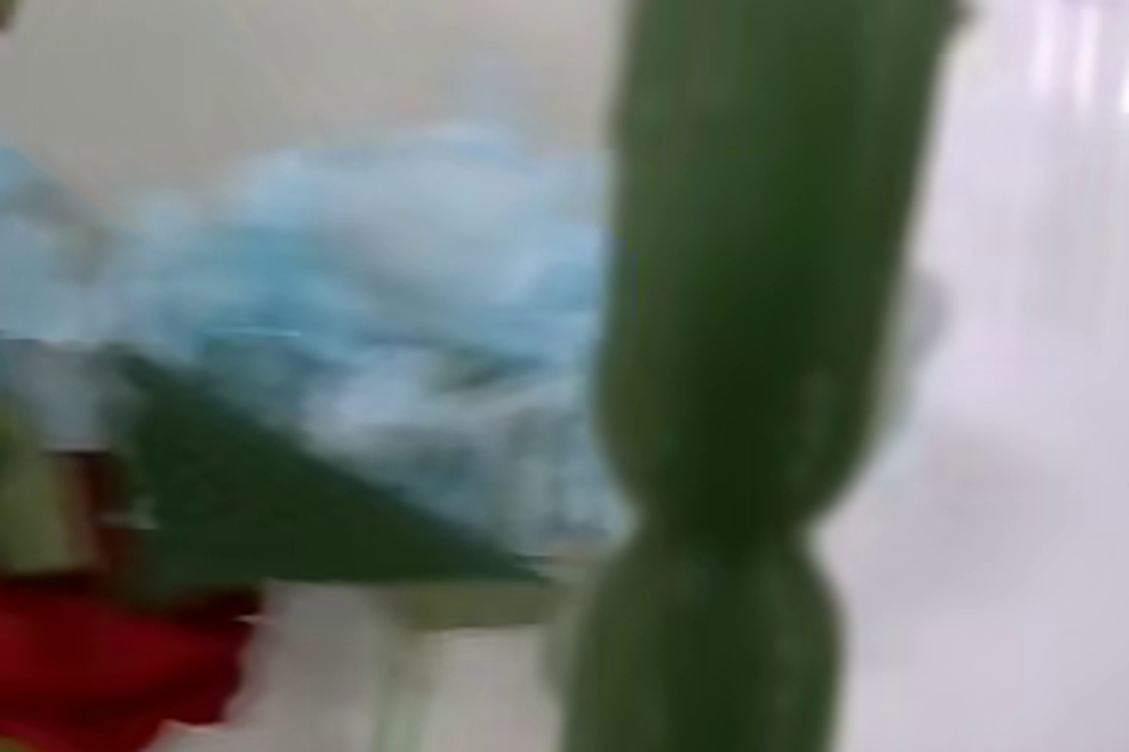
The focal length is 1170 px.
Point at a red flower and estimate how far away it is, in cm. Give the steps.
Position in the image: (78, 670)
Edges: (9, 739), (46, 576)
Span in the image = sqrt((46 - 9)^2 + (739 - 576)^2) = 167 px
Physical span: about 3.7 cm
Depth = focal length * physical span / span in the image = 1170 * 3.7 / 167 = 25.9 cm
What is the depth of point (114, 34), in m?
0.29
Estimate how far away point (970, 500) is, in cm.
27.1
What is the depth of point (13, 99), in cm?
29.8
